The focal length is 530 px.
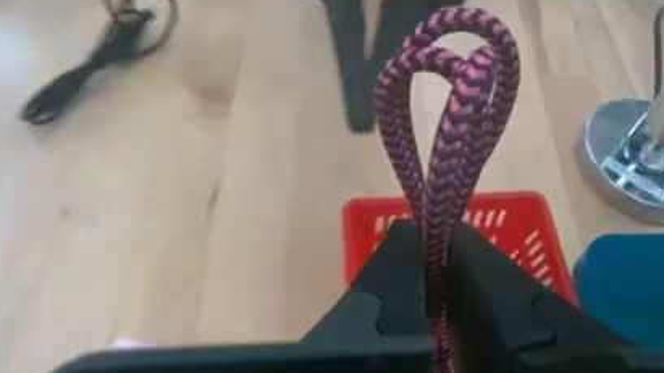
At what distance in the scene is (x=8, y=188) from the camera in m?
0.351

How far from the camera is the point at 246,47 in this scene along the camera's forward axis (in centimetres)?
42.1

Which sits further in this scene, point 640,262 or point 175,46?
point 175,46

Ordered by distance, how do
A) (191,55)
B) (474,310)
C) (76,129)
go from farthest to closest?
(191,55)
(76,129)
(474,310)

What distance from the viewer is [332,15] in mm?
201

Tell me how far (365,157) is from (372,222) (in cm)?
9.4

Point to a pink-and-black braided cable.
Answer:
[445, 89]

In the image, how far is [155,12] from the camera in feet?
1.443

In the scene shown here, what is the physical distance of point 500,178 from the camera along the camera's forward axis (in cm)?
35.7

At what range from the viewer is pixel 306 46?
42.2 centimetres

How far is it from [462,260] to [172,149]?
0.314 metres

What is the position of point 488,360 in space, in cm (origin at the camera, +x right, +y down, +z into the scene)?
(2.1, 2.4, 7.0)

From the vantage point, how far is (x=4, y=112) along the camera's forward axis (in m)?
0.384

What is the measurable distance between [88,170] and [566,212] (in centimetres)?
31.9

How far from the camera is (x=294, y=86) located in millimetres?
400

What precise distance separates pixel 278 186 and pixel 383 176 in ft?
0.232

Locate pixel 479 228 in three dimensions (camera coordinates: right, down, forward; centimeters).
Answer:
(8.6, 2.4, 29.8)

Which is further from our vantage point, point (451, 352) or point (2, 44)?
point (2, 44)
